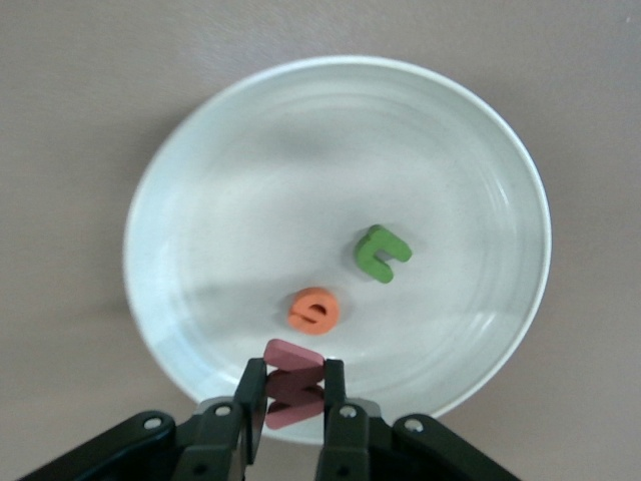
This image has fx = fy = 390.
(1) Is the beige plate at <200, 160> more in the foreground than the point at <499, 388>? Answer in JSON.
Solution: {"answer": true}
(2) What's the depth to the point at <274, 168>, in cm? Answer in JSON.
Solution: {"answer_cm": 18.3}
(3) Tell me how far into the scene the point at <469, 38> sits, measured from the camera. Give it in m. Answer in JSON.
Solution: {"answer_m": 0.171}
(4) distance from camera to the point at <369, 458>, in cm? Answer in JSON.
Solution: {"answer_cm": 9.2}
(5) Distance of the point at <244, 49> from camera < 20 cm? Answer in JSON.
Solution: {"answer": true}
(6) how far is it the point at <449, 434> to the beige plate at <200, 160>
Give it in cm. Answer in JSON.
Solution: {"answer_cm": 14.4}
